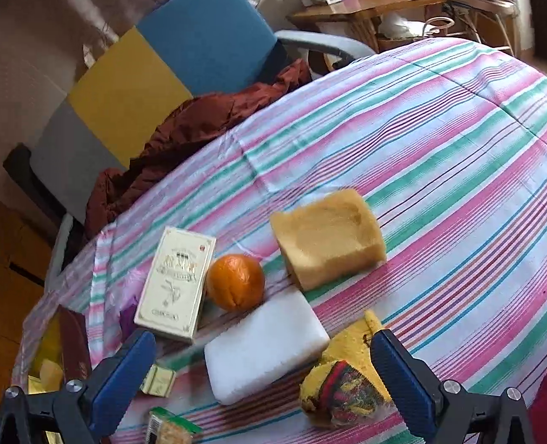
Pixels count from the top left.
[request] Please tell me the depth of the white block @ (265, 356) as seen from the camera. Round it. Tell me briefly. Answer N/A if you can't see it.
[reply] About 16 centimetres from the camera.
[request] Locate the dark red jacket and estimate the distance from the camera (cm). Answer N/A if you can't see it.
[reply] (196, 128), 51 centimetres
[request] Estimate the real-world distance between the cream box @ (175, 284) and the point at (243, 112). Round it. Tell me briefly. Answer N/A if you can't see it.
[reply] approx 36 centimetres
